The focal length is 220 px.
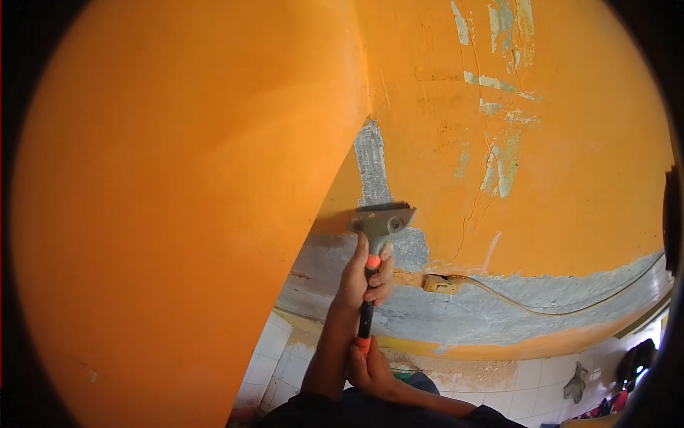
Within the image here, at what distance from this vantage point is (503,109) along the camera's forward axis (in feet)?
0.476

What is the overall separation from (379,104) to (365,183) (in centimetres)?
11.4

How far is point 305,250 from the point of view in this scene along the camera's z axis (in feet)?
1.684

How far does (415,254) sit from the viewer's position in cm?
37.7

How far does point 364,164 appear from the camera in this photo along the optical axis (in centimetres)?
25.8

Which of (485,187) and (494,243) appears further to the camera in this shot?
(494,243)

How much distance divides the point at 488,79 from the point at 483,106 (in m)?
0.028

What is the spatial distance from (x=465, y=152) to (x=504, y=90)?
8.2cm

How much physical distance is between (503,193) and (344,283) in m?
0.244

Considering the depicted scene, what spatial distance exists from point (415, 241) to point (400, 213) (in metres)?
0.089

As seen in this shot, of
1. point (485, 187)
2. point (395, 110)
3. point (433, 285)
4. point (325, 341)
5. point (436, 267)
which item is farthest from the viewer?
point (433, 285)

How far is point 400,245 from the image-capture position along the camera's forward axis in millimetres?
370

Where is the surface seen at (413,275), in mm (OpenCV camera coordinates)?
(144, 116, 445)

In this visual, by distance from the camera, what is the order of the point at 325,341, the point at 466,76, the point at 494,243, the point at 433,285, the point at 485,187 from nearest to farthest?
1. the point at 466,76
2. the point at 485,187
3. the point at 494,243
4. the point at 325,341
5. the point at 433,285

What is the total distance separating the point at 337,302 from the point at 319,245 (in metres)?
0.171

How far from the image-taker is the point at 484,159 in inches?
7.69

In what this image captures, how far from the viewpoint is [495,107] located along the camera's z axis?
5.80 inches

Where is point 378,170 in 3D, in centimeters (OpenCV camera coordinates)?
(3.9, -6.1, 25.9)

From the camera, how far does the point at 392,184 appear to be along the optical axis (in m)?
0.270

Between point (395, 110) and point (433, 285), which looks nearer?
point (395, 110)

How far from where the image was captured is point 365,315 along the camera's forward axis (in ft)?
1.019

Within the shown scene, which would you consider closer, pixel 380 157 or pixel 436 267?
pixel 380 157

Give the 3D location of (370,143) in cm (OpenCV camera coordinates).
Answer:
(2.7, -8.6, 23.2)
